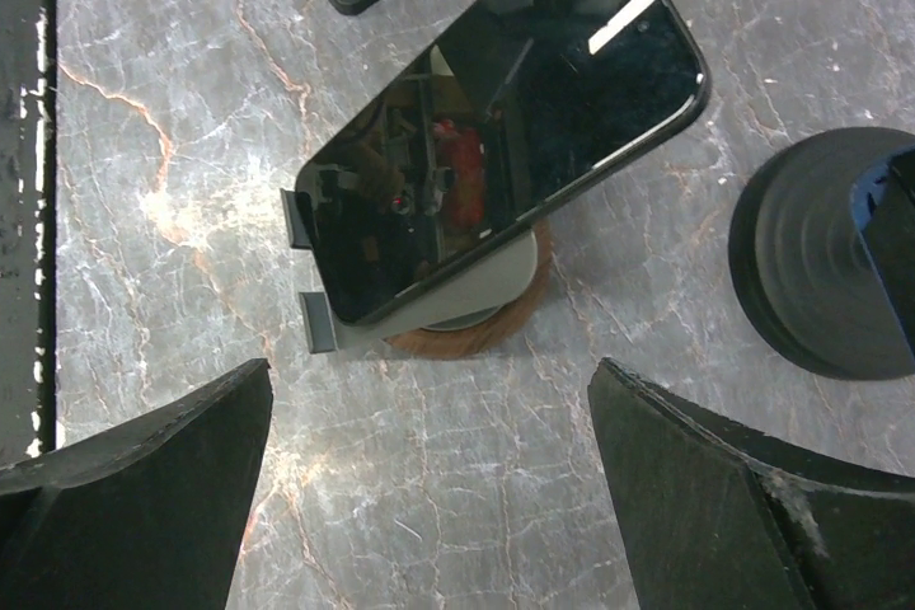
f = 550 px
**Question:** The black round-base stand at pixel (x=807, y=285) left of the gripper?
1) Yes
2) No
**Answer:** 2

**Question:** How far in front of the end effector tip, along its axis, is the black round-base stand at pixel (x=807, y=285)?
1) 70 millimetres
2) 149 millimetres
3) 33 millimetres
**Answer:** 1

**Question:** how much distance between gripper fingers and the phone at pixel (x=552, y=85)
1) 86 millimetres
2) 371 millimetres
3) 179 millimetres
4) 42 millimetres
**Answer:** 1

